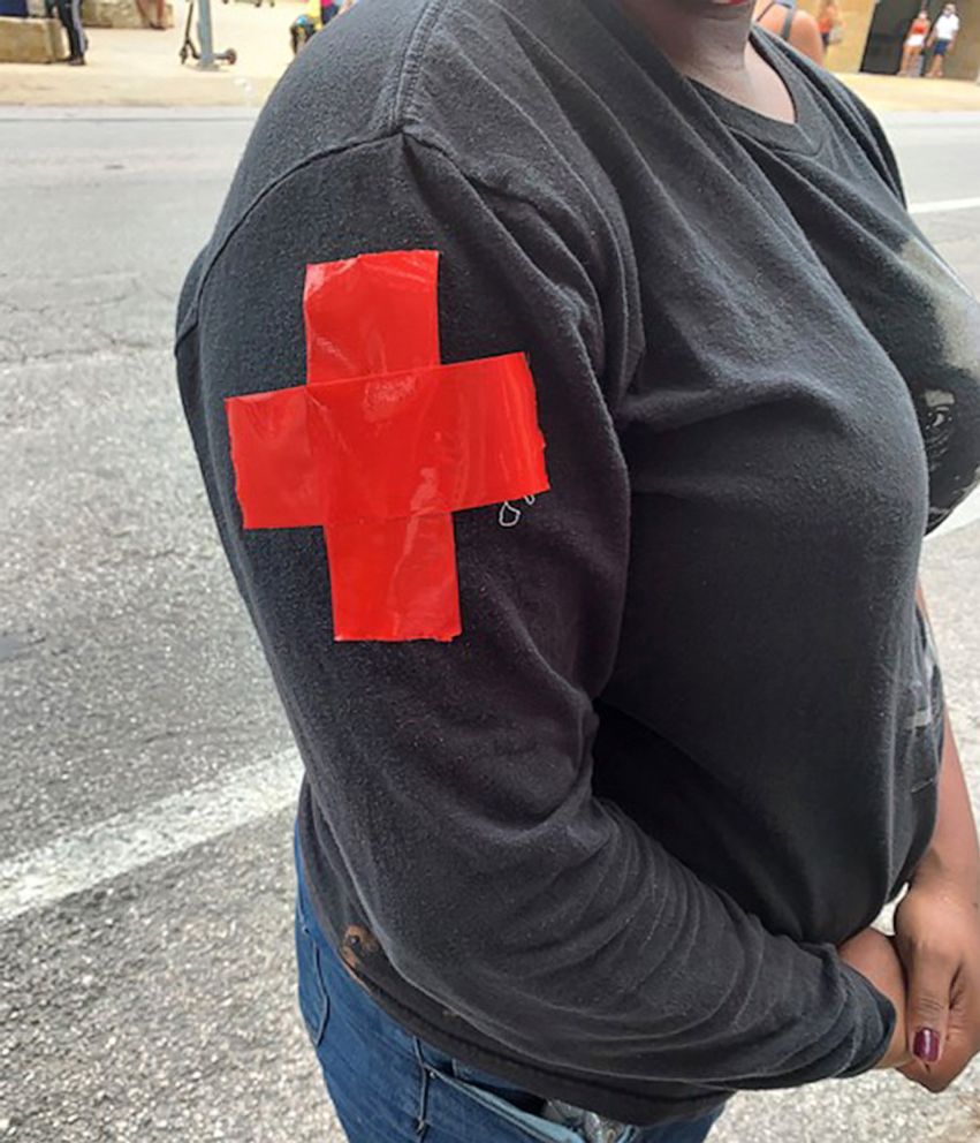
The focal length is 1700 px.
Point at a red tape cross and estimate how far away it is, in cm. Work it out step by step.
Position in the image: (385, 444)
Opposite edges: (381, 254), (392, 637)
Apparent size = √((392 − 381)² + (637 − 254)²) = 383 px
Real size ≈ 14.2 cm
Depth = focal length × real size ÷ apparent size = 1700 × 14.2 ÷ 383 = 63.0 cm
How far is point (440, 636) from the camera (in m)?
0.631
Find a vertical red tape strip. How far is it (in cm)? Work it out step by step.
Position in the image: (369, 343)
Opposite edges: (365, 257), (400, 637)
Apparent size = √((400 − 365)² + (637 − 257)²) = 382 px
Real size ≈ 13.8 cm
Depth = focal length × real size ÷ apparent size = 1700 × 13.8 ÷ 382 = 61.4 cm
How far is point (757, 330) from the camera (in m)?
0.700
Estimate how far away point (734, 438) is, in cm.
68.9
